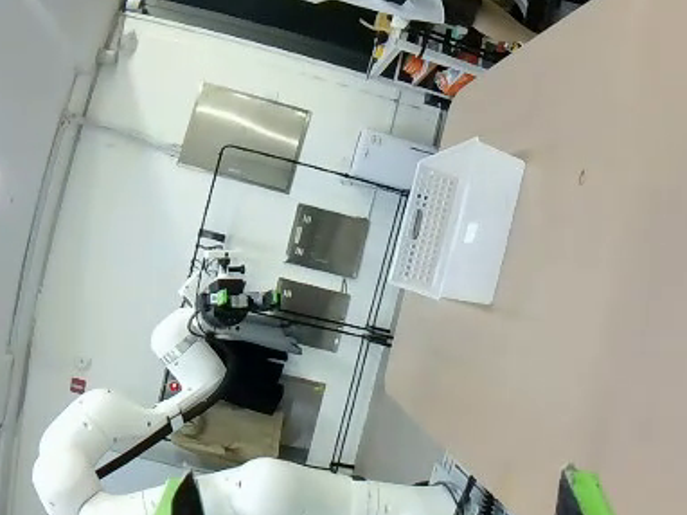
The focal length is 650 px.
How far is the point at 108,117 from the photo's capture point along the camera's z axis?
4104mm

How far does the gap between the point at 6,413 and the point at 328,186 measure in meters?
2.601

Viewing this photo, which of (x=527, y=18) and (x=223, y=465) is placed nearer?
(x=527, y=18)

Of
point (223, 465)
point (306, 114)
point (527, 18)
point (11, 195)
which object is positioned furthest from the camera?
point (306, 114)

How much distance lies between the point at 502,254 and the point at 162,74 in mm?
3827

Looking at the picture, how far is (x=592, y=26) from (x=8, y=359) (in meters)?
3.967

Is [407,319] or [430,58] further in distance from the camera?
[430,58]

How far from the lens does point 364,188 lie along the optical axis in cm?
431.2

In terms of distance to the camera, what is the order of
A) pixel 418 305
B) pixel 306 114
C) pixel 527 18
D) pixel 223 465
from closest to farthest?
pixel 418 305, pixel 527 18, pixel 223 465, pixel 306 114

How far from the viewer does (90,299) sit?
407.8 cm

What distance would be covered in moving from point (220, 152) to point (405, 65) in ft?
4.461

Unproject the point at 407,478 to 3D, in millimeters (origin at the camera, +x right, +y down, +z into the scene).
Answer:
(328, 1146, 3272)

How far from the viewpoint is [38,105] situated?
10.894ft

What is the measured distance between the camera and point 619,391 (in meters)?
0.499

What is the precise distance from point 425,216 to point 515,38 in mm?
1857

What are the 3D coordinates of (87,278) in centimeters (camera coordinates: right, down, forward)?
(-168.0, 12.1, 407.6)

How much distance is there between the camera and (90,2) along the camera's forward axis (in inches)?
139.30

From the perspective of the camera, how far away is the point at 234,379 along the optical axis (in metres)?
4.016

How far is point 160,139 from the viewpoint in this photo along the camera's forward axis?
13.576 ft

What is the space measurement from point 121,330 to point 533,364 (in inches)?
150.76

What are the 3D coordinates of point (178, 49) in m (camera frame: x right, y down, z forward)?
(-1.108, -1.398, 4.168)

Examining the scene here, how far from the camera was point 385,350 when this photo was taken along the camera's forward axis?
14.163ft

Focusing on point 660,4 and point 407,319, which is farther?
point 407,319
